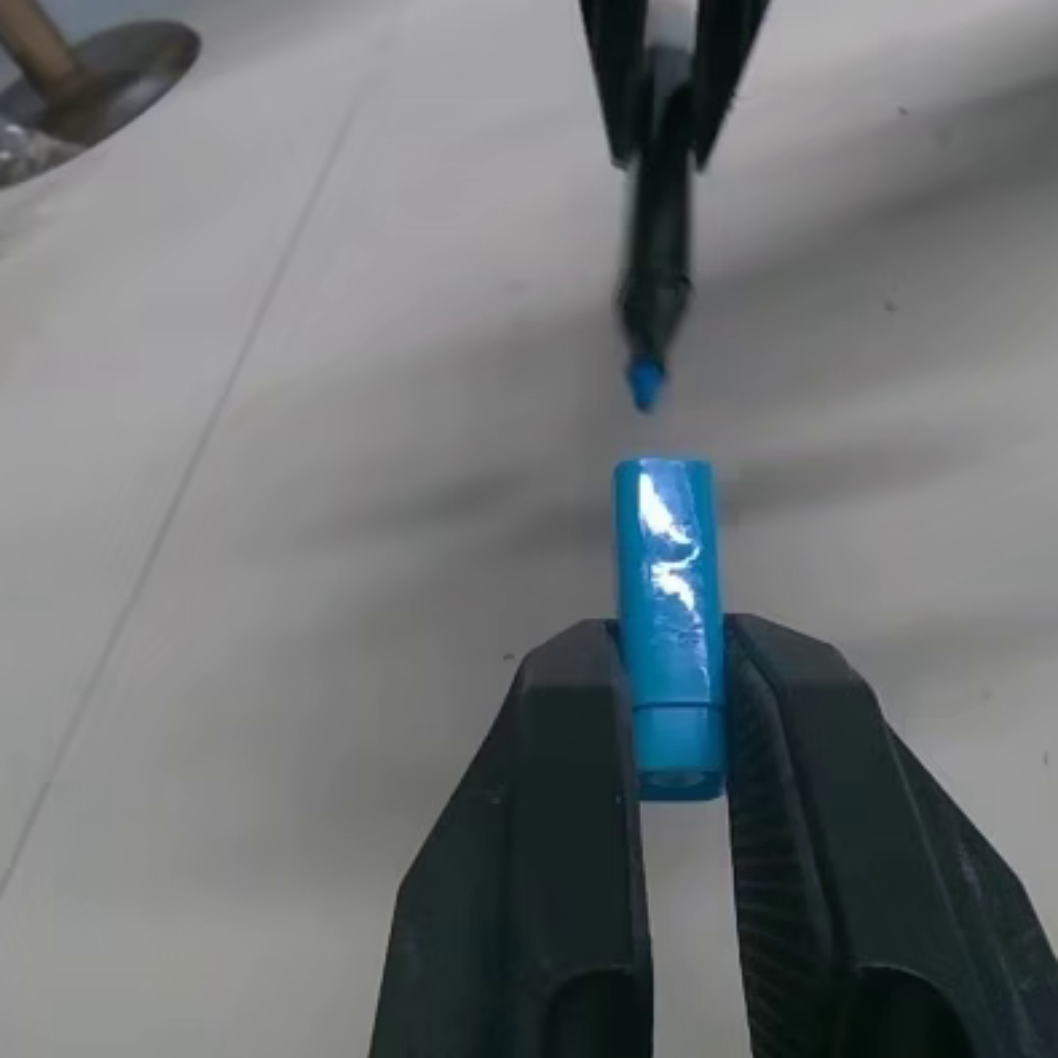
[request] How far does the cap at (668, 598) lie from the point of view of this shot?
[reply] Depth: 10.2 cm.
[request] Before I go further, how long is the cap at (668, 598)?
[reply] I'd guess 3.5 cm.
